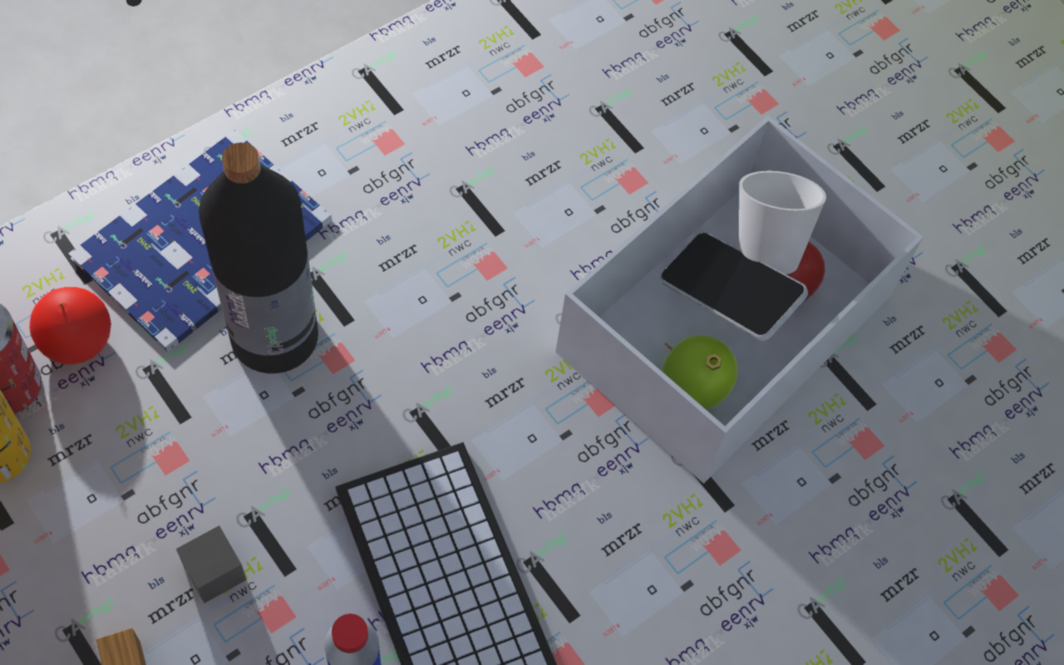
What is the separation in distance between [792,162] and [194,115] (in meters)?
1.391

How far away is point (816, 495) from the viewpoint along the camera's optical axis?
144.8cm

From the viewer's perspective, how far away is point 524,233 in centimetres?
156.7

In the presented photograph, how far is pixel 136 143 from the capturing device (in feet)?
8.412

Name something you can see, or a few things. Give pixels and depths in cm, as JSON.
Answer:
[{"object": "block", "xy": [211, 564], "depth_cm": 133.2}, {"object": "cup", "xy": [777, 226], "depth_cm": 141.2}]

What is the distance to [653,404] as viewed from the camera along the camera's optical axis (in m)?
1.413

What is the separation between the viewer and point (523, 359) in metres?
1.497

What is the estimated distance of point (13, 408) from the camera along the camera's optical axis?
1.421 metres

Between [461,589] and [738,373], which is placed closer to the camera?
[461,589]

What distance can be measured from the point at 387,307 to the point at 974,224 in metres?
0.639

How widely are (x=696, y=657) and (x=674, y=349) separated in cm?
29.4

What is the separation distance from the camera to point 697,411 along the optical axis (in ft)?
4.446

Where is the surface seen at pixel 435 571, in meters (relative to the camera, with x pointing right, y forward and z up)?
(-0.089, 1.370, -0.220)

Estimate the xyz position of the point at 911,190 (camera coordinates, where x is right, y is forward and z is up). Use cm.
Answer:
(41.5, 162.4, 15.5)

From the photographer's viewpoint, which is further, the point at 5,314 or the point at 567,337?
the point at 567,337

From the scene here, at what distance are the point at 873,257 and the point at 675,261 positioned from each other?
0.695ft

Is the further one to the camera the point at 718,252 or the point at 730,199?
the point at 730,199

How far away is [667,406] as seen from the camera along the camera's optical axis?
1.392 m
